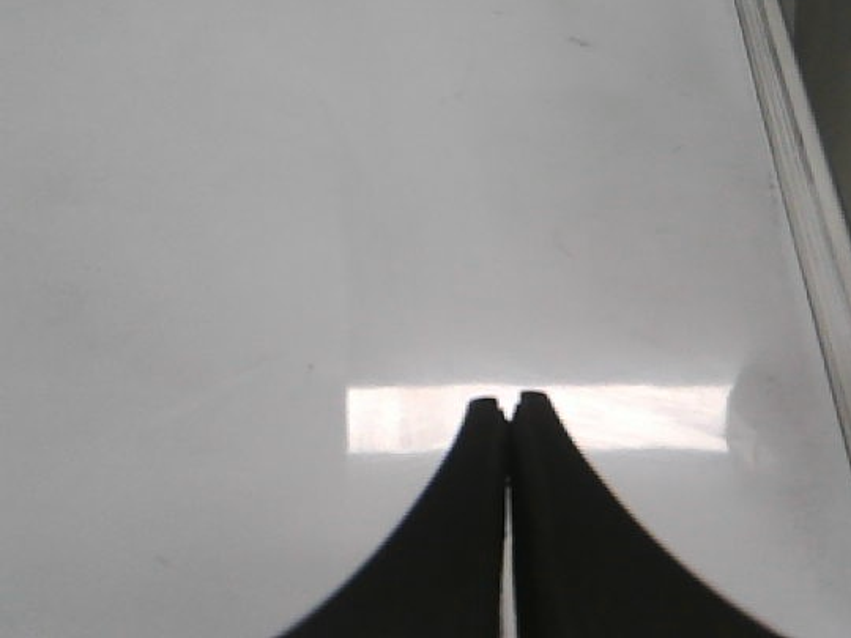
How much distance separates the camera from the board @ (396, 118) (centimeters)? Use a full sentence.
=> From the look of it, the board @ (396, 118) is 30.7 cm from the camera.
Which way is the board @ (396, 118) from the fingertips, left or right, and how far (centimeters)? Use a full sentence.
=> The lateral move that lines the hand up with the board @ (396, 118) is 4.3 cm to the left.
